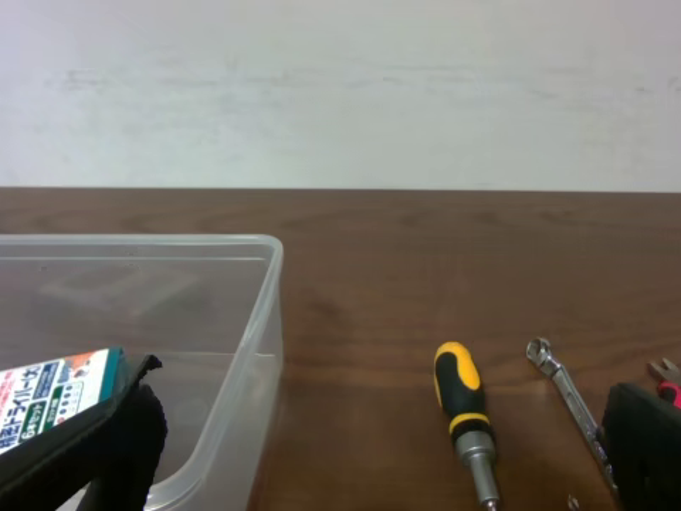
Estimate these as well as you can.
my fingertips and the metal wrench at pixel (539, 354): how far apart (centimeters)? About 27.4 cm straight-line.
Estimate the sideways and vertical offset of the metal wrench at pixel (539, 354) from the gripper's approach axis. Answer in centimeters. The gripper should go 11.7 cm to the right and 13.7 cm down.
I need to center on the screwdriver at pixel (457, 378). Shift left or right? Right!
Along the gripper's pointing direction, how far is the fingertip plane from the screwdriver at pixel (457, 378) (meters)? 0.159 m from the fingertips.
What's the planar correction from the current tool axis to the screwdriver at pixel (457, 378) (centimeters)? The sideways and vertical offset from the gripper's axis to the screwdriver at pixel (457, 378) is 4.8 cm to the right and 12.0 cm down.
